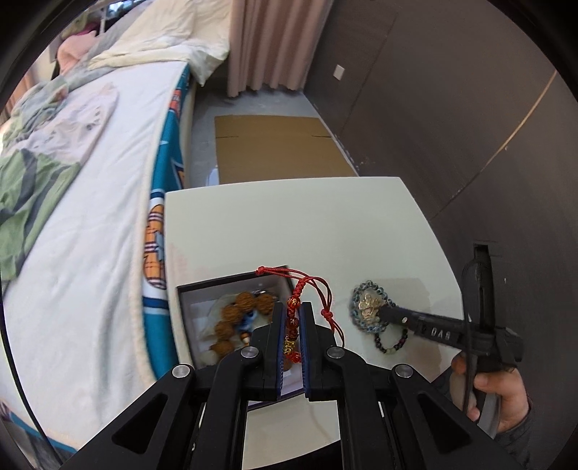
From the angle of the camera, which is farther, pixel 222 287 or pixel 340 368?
pixel 222 287

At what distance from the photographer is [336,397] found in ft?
0.214

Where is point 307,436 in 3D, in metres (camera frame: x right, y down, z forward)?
(0.018, 0.199, 0.178)

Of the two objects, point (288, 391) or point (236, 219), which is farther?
point (236, 219)

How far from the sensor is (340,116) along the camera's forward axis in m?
1.120

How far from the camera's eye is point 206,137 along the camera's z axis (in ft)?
3.264

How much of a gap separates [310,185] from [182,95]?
579 millimetres

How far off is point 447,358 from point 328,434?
0.214m

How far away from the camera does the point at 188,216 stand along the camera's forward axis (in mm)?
269

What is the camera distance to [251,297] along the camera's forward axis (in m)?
0.199

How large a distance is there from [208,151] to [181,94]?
0.455 m

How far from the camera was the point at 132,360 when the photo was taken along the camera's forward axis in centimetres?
17.1

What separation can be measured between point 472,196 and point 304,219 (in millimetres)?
617

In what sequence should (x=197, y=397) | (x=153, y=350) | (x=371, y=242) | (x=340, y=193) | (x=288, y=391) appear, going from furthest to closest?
(x=340, y=193) → (x=371, y=242) → (x=153, y=350) → (x=288, y=391) → (x=197, y=397)

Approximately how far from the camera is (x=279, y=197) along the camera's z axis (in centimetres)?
31.8

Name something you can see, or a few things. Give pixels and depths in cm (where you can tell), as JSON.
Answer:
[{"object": "red bracelet", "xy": [293, 327]}, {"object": "box", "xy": [202, 293], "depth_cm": 18.7}]

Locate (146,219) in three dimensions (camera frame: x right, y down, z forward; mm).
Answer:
(-196, -43, 255)

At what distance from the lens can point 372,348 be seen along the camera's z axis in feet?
0.799
